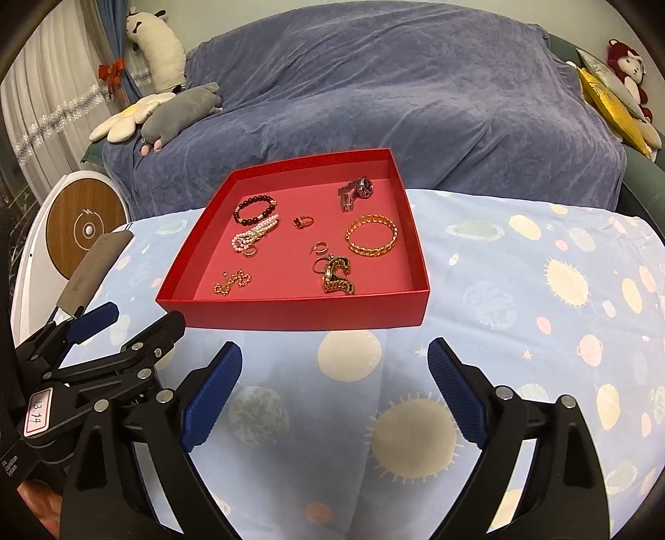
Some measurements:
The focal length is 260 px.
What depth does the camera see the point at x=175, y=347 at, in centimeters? About 22.1 cm
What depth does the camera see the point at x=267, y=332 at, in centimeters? About 22.0 cm
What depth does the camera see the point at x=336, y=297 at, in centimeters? About 17.4 cm
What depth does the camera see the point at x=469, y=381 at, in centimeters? About 7.2 cm
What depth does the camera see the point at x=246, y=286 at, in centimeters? About 26.1 cm
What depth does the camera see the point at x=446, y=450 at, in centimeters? About 13.2 cm
